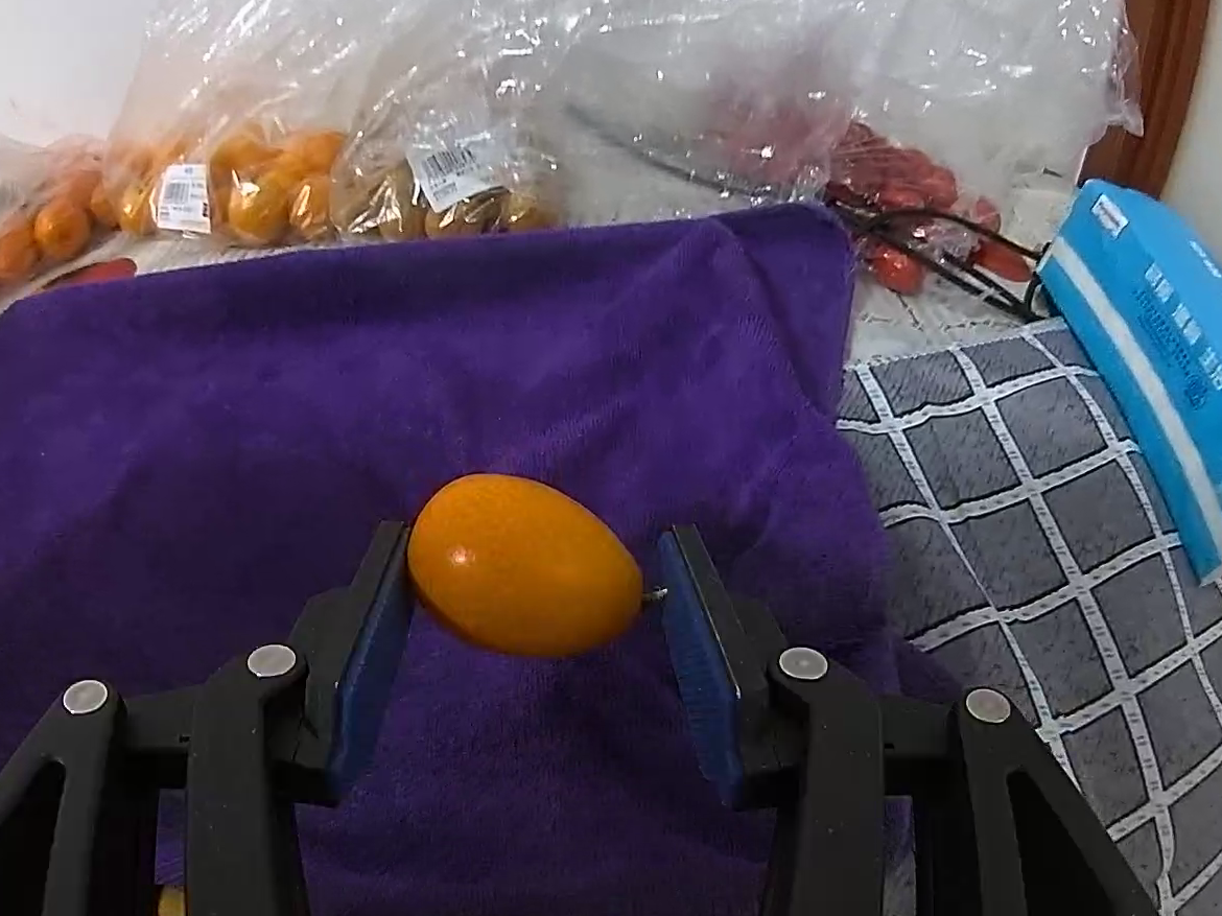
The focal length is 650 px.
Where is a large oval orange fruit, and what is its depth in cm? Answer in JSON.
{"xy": [516, 567], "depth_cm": 10.0}
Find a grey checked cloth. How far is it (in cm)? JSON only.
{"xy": [981, 477], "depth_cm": 17.3}
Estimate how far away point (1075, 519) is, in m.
0.150
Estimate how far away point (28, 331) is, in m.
0.225
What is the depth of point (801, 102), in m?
0.224
